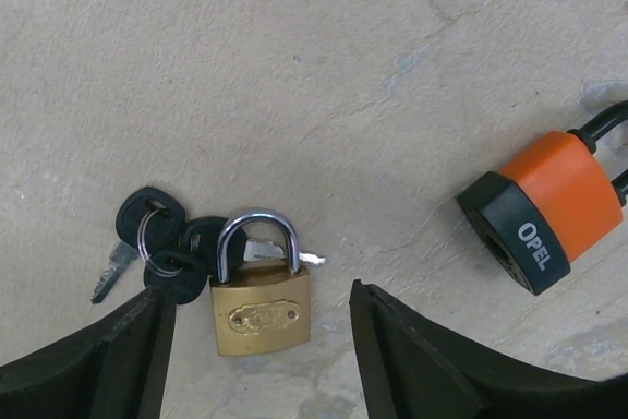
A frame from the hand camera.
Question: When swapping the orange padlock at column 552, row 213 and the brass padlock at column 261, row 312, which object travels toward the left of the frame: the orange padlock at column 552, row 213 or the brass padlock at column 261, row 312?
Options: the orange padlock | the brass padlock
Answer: the orange padlock

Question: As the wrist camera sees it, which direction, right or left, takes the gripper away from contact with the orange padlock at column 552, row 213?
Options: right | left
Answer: left

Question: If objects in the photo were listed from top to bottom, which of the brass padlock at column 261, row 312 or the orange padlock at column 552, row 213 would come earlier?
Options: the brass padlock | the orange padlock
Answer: the orange padlock

